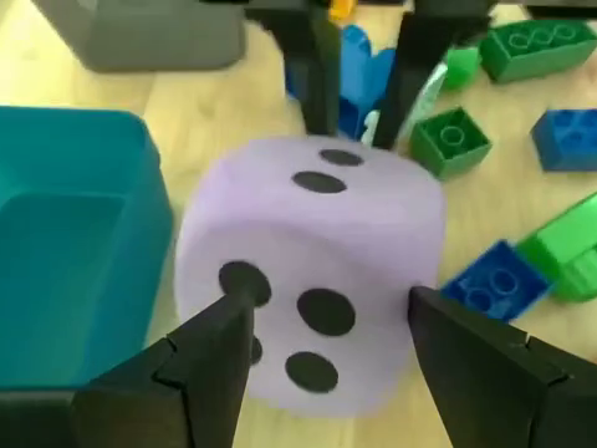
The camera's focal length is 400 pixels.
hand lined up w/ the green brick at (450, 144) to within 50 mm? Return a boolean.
false

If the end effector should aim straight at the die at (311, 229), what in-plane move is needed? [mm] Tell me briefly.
It needs 5 mm to the left and 21 mm up.

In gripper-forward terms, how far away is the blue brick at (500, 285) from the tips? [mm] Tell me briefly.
Close to 74 mm.

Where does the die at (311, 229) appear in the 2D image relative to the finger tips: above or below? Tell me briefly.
The die at (311, 229) appears above the finger tips in the 2D image.

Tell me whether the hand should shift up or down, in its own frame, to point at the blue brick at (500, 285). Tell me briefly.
It's down.

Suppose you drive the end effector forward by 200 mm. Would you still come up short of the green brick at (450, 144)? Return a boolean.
false

